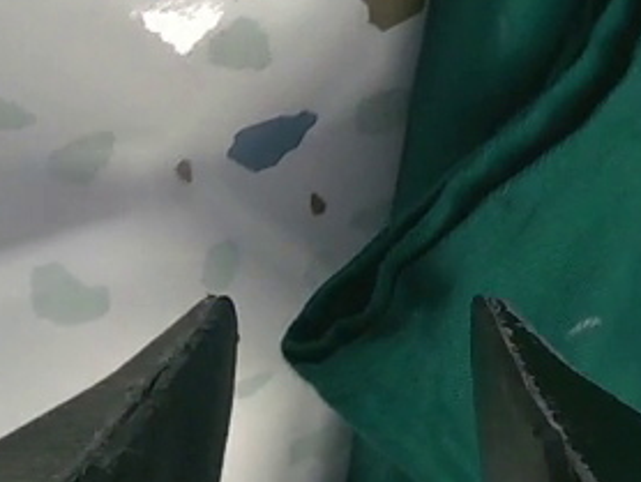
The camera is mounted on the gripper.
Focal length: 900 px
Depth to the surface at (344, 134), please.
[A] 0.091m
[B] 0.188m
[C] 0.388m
[B] 0.188m
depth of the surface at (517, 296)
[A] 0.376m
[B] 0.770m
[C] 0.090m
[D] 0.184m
[D] 0.184m
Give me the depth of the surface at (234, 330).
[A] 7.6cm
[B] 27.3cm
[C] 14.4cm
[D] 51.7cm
[C] 14.4cm
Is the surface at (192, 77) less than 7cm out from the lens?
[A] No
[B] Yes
[A] No
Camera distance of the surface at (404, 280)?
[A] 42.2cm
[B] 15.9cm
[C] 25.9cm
[B] 15.9cm
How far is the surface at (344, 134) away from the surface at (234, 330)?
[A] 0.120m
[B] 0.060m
[B] 0.060m
